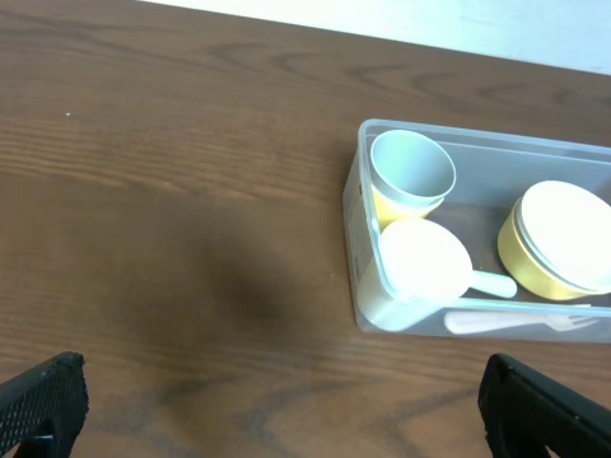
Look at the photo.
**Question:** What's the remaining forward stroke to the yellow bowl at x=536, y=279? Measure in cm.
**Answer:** Roughly 25.9 centimetres

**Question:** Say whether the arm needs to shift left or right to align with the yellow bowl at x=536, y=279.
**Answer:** Right

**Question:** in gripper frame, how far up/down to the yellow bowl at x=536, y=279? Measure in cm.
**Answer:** 14.1 centimetres down

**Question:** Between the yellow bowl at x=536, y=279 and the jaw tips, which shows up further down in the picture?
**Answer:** The jaw tips

